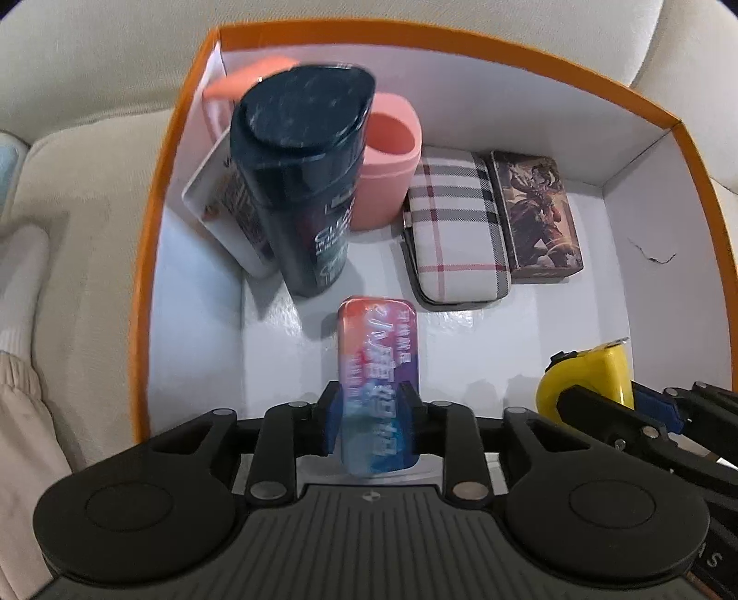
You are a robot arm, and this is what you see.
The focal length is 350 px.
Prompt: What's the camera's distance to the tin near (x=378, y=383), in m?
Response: 0.160 metres

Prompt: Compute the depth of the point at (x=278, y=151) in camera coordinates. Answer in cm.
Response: 7.2 centimetres

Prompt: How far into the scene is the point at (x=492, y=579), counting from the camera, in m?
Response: 0.037 metres

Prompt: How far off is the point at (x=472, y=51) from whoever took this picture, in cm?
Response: 12.8 centimetres

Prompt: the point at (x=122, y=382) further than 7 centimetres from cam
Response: yes

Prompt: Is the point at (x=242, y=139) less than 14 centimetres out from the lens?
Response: yes

